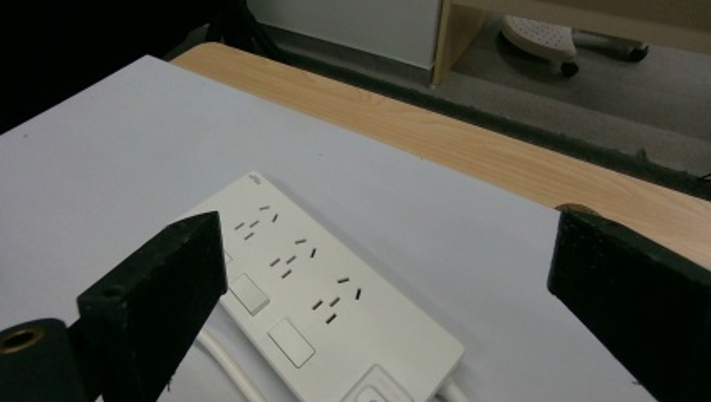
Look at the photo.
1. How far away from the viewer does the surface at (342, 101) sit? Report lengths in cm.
The surface at (342, 101) sits 44.1 cm from the camera.
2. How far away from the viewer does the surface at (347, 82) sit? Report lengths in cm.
The surface at (347, 82) sits 152.6 cm from the camera.
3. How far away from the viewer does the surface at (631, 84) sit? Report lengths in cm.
The surface at (631, 84) sits 144.9 cm from the camera.
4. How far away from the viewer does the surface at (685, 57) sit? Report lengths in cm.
The surface at (685, 57) sits 156.0 cm from the camera.
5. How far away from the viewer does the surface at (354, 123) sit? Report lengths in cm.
The surface at (354, 123) sits 41.4 cm from the camera.
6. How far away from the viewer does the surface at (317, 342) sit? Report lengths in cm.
The surface at (317, 342) sits 21.4 cm from the camera.
